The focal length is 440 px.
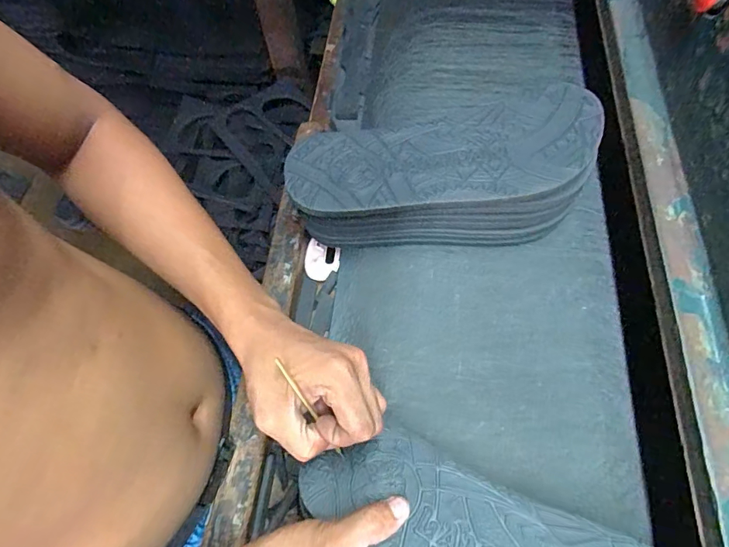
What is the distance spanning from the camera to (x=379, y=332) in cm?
42.8

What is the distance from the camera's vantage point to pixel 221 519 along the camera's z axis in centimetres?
39.0

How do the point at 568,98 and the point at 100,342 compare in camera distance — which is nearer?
the point at 100,342

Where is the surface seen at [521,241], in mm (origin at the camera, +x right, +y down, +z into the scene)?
(163, -34, 449)

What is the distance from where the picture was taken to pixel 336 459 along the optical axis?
13.47 inches

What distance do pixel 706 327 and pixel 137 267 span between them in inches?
18.70

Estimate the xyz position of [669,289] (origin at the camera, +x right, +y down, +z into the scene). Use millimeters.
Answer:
(233, 12, 325)

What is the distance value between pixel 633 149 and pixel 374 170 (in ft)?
0.781

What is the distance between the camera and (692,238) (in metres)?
0.337

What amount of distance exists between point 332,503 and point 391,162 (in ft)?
0.952

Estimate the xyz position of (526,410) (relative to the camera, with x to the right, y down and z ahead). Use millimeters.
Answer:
(145, 122, 388)

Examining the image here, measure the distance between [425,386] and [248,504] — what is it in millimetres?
187

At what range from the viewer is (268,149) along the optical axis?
1.238 meters

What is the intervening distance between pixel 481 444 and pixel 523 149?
0.876ft

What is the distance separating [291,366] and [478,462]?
7.41 inches

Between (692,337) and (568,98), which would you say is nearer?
(692,337)

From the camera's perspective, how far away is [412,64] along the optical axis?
587 millimetres

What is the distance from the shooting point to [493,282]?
444 mm

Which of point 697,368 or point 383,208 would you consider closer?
point 697,368

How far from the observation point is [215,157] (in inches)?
49.14

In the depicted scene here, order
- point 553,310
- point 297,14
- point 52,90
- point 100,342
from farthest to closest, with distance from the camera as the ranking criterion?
point 297,14 > point 553,310 > point 52,90 > point 100,342

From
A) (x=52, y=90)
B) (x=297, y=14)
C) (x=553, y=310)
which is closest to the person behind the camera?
(x=52, y=90)

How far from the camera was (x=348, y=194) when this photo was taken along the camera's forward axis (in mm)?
401
